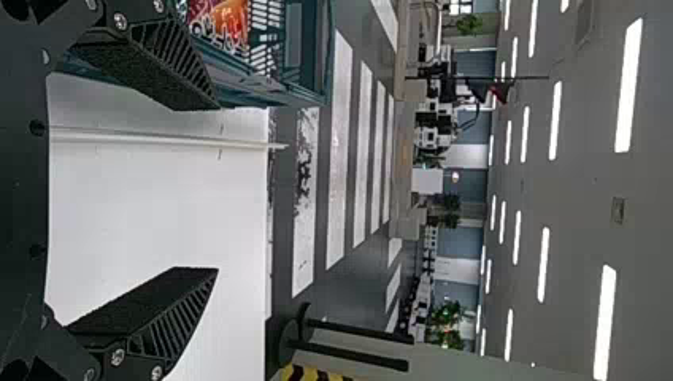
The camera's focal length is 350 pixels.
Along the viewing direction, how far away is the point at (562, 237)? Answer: Approximately 4.934 metres.
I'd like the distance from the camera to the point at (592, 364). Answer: Approximately 3.701 metres.
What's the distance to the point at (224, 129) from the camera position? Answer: Approximately 0.531 metres.
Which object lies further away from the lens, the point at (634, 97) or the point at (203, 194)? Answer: The point at (634, 97).
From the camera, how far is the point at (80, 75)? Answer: Approximately 0.310 metres.
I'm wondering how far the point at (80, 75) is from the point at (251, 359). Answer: Approximately 0.527 metres.
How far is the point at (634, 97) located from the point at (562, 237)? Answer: Approximately 2.364 metres.
